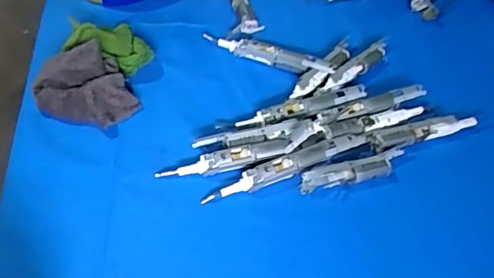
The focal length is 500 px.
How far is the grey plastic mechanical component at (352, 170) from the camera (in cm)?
44.7
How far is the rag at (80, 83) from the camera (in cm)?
49.7
